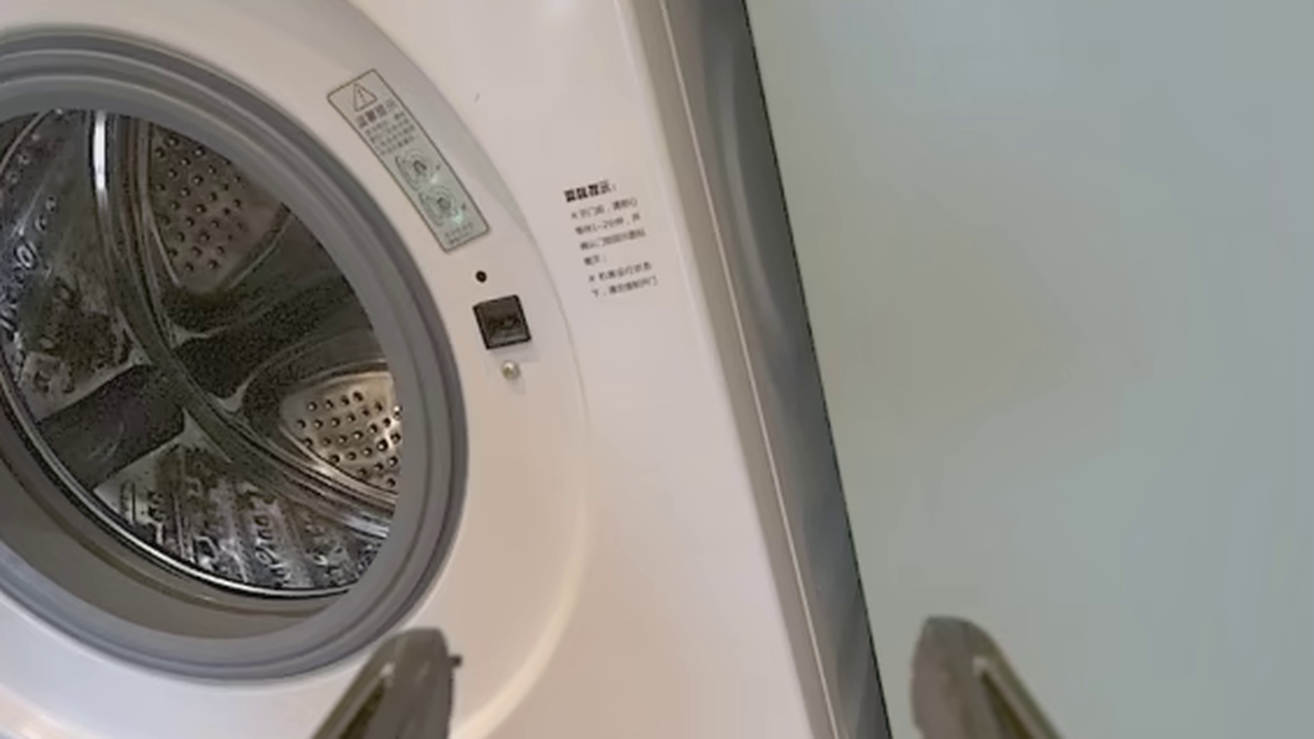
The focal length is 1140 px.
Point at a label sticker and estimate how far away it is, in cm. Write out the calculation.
Location: (368, 105)
Opposite edges: (352, 83), (472, 239)
Span in pixels = √((472 − 352)² + (239 − 83)²) = 197 px
Real span ≈ 8.2 cm
Depth = focal length × real span ÷ span in pixels = 1140 × 8.2 ÷ 197 = 47.5 cm
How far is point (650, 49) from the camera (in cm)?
44.4
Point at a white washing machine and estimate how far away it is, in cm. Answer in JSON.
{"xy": [89, 17], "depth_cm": 48.4}
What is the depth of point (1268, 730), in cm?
55.0
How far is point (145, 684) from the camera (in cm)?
66.0
